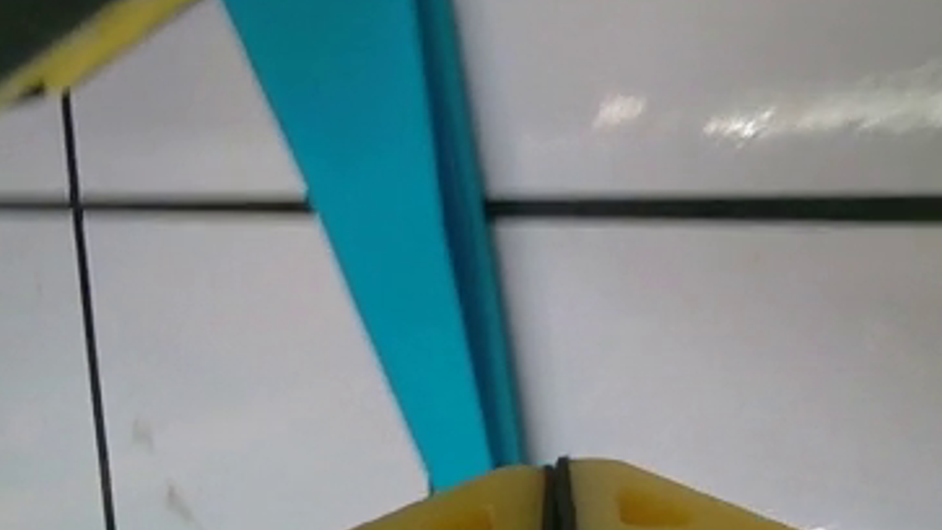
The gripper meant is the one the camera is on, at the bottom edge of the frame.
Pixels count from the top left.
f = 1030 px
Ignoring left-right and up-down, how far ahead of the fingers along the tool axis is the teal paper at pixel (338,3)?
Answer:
9.9 centimetres
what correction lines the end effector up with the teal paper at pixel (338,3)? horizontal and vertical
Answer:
3.6 centimetres to the left; 1.5 centimetres up
